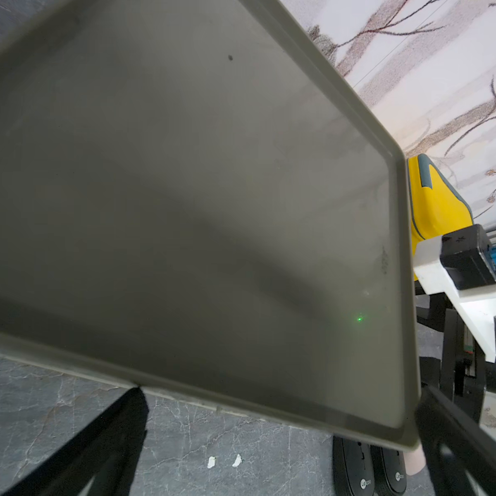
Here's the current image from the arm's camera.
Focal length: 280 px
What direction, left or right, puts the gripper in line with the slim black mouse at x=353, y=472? right
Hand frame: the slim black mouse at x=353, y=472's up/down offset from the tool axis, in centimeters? down: 30.8
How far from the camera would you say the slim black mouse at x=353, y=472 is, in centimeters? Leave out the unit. 34.8
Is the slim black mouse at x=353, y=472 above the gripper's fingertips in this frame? no
